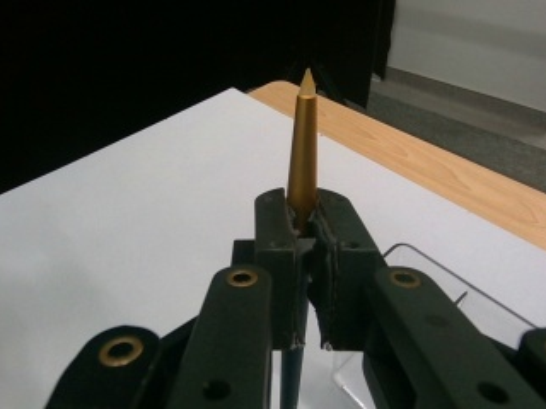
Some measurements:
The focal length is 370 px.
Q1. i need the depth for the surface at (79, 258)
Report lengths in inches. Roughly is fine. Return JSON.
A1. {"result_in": 14}

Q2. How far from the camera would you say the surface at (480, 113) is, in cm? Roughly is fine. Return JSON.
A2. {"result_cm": 162}

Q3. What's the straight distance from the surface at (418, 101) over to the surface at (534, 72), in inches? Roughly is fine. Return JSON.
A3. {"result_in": 18}

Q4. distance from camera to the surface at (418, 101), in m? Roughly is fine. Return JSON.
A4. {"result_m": 1.77}

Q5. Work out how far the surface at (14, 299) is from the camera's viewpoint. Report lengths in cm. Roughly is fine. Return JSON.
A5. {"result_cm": 34}

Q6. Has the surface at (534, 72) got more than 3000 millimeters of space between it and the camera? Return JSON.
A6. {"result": false}

